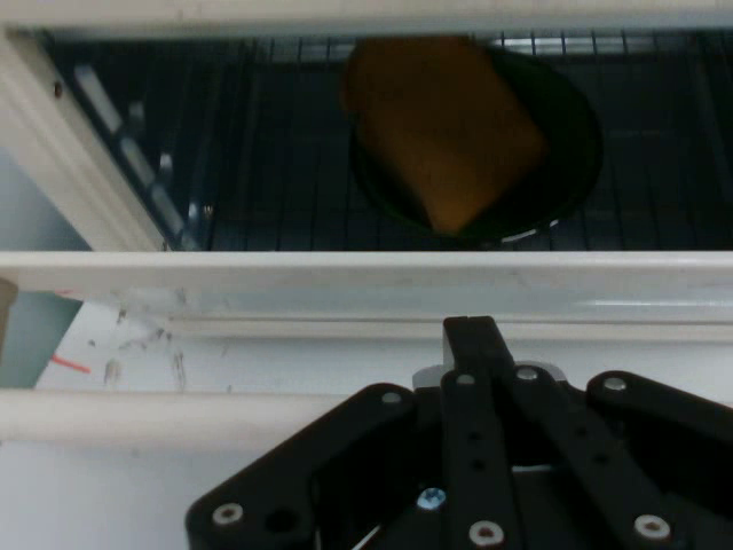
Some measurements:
**Give the pixel coordinates of the dish. If it isn't there, say absent.**
(573, 149)

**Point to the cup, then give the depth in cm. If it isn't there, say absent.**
absent

**I'm wondering how far the point at (209, 212) is from the point at (227, 461). Reply in plain English.**
The direct distance between the point at (227, 461) and the point at (209, 212) works out to 17.0cm.

**Can you tell how far the bread is from the camera? Reply in plain English. If it isn't there, say absent.**
In this image, the depth of the bread is roughly 45.1cm.

